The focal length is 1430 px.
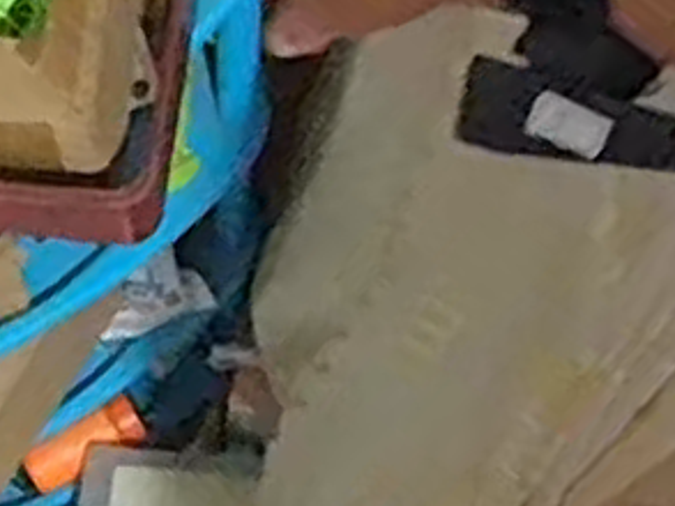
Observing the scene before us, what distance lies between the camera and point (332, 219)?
1.009 m

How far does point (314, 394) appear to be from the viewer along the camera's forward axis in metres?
1.022

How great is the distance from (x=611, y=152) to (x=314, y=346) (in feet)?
1.857

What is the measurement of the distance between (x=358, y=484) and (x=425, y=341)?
0.506 feet

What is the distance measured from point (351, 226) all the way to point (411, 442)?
0.508ft

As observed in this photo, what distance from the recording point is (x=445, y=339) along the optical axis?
0.928 m

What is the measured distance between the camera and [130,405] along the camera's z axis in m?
1.223

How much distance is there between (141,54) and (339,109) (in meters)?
0.287

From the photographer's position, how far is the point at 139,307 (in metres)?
1.075

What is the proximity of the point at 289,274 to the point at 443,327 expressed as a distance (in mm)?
183

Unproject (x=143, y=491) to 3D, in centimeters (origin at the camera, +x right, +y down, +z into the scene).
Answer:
(-16.3, 20.3, 120.5)

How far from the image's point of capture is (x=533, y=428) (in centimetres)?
95.1

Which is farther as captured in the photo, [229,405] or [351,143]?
[229,405]

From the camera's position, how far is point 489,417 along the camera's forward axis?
959 mm

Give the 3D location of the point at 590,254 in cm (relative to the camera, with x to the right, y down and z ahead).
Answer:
(14.3, 0.1, 86.4)

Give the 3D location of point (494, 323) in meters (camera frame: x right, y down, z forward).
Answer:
(0.094, 0.044, 0.907)

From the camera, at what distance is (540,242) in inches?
34.38

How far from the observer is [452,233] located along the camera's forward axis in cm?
89.5

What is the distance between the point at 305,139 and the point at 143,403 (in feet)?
1.064
